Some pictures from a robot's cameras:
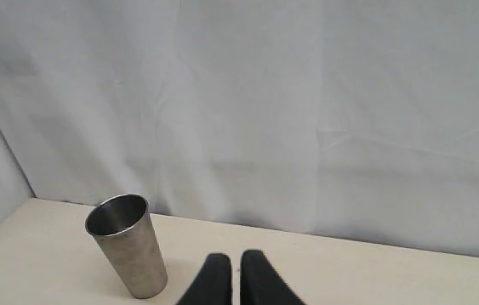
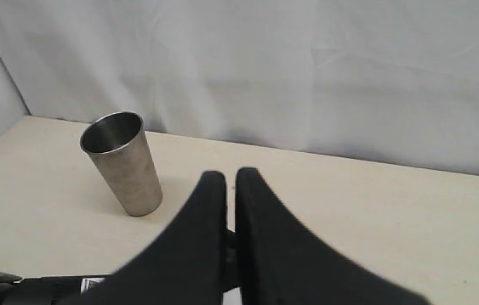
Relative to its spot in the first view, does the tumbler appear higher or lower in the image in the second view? higher
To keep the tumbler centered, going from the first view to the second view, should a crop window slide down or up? up
